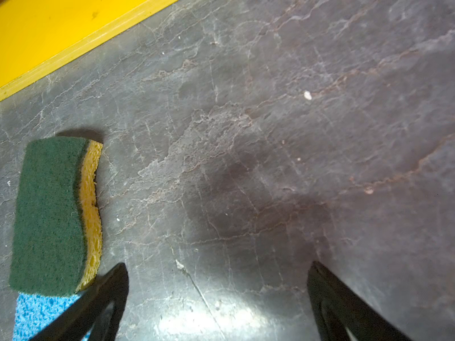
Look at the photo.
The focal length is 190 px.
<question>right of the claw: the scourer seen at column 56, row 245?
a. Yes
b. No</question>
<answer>b</answer>
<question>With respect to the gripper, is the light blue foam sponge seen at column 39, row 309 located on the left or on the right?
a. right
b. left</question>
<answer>b</answer>
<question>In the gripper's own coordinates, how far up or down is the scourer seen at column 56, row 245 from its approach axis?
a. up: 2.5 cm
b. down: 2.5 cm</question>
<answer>b</answer>
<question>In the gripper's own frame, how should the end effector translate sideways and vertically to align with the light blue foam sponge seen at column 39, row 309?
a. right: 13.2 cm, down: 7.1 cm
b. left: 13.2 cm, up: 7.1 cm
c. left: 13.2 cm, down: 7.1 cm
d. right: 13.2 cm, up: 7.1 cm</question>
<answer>c</answer>
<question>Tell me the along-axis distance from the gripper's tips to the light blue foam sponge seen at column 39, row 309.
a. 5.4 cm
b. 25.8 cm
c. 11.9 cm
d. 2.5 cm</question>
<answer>d</answer>
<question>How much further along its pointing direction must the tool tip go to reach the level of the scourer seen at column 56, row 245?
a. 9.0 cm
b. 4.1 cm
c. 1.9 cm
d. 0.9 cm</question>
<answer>b</answer>
